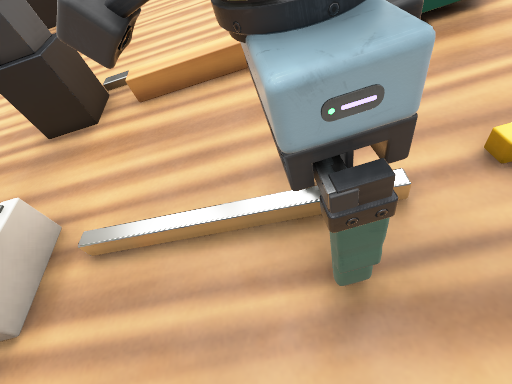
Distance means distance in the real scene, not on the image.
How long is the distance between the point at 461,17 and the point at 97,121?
48.5cm

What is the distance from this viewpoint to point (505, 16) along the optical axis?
1.005 feet

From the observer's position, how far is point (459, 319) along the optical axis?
0.146 meters

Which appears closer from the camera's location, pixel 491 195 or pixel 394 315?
pixel 394 315

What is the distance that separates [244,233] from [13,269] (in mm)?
182

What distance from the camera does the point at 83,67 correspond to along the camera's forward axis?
1.290 ft

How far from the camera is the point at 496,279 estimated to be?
15.3 centimetres

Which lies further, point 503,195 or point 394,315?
point 503,195

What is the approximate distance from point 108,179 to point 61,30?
21.5cm

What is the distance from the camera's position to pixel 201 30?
52.9 cm

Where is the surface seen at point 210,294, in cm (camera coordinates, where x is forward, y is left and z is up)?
(18.9, 3.1, -7.0)

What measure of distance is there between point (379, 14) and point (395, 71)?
0.020 meters

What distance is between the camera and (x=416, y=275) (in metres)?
0.164

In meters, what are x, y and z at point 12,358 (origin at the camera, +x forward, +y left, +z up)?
(0.197, 0.174, -0.119)

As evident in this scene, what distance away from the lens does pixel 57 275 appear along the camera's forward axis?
0.235 meters

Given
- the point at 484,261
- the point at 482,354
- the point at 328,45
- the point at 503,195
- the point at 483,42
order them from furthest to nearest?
the point at 483,42 > the point at 503,195 > the point at 484,261 > the point at 482,354 > the point at 328,45

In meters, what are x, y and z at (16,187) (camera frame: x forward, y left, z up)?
(0.341, 0.296, 0.006)

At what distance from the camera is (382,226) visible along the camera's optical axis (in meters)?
0.111

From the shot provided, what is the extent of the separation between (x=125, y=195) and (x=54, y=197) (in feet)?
0.319

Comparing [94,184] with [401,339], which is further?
[94,184]

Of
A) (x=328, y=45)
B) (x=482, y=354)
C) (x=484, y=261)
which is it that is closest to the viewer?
(x=328, y=45)

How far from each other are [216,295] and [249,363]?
4.7 cm

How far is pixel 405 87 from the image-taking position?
8.1cm
